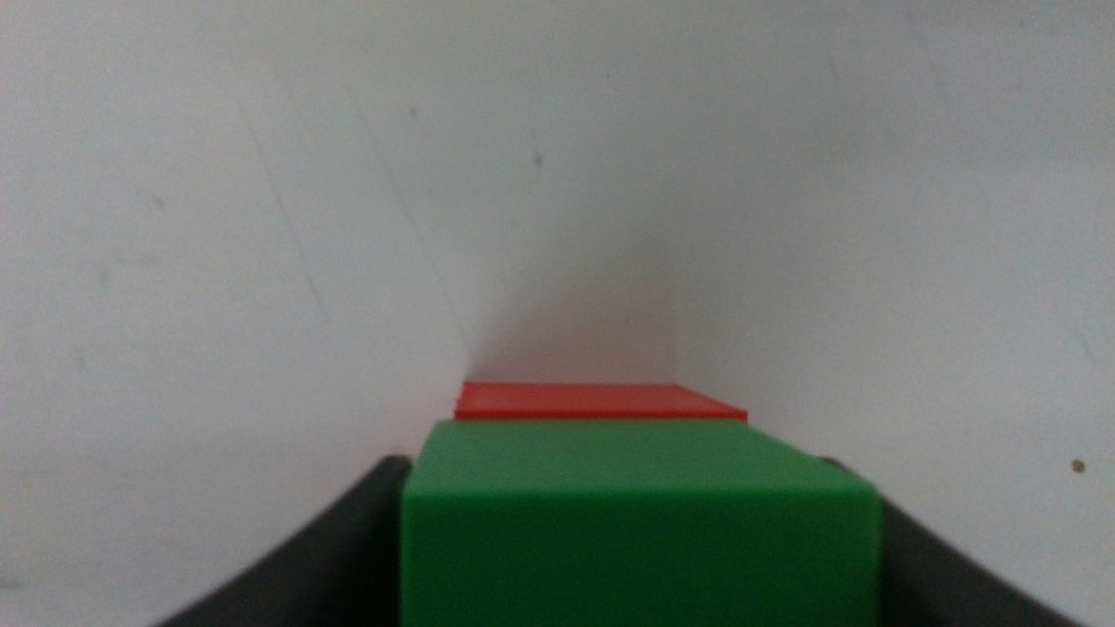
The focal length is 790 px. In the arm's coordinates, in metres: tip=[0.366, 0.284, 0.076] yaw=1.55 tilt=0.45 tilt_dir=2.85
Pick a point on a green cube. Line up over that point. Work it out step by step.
Green cube: pixel (636, 521)
Spot straight below the gripper: (594, 529)
Offset right in the image ≈ -0.001 m
Offset up in the image ≈ 0.007 m
Image right, in the arm's axes = (cos(yaw), sin(yaw)) = (cos(1.55), sin(1.55)) = (0.021, 1.000)
Image up, in the arm's axes = (-sin(yaw), cos(yaw)) = (-1.000, 0.021)
Move = offset right × image right + offset up × image up = -0.001 × (0.021, 1.000) + 0.007 × (-1.000, 0.021) = (-0.007, -0.001) m
Goal = tip + move = (0.366, 0.284) + (-0.007, -0.001) = (0.359, 0.283) m
Length of the move = √((-0.007)² + (-0.001)²) = 0.007 m
Already lined up (within 0.02 m)? 0.007 < 0.02, so yes
